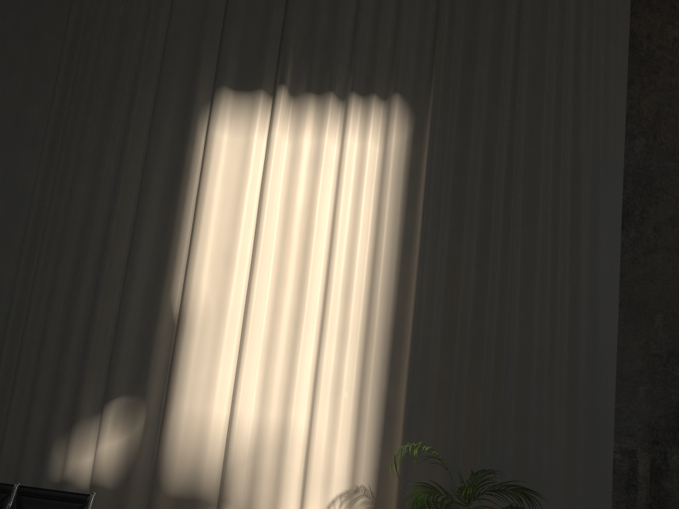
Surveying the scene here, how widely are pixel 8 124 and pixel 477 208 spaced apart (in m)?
4.44

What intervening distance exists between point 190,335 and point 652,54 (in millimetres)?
4669

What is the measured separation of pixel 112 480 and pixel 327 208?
2.93 metres

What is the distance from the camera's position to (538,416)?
5.19 m

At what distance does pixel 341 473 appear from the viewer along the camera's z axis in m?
5.25

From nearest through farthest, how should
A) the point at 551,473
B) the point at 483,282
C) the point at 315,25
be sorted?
the point at 551,473, the point at 483,282, the point at 315,25

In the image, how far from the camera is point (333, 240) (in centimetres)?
581

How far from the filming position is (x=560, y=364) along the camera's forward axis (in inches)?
208

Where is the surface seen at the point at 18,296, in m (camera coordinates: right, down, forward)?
(-2.85, 0.38, 6.00)

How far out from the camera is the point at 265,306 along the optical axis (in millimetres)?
5781

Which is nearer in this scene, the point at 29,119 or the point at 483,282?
the point at 483,282

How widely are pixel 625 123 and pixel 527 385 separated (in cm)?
236

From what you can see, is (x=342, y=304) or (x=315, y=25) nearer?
(x=342, y=304)

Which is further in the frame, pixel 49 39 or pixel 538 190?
pixel 49 39

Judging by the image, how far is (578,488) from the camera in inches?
197

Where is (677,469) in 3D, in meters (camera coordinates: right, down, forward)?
(2.61, 1.65, 5.10)

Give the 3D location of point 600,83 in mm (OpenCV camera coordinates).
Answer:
(2212, -1432, 5972)

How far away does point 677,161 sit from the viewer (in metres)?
5.83

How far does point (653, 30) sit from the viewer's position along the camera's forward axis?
6.21 metres

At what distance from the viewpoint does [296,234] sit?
5900 millimetres

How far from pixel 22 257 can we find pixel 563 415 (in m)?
4.82

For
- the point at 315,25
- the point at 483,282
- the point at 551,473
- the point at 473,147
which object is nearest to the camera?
the point at 551,473

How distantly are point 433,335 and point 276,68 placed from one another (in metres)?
2.87
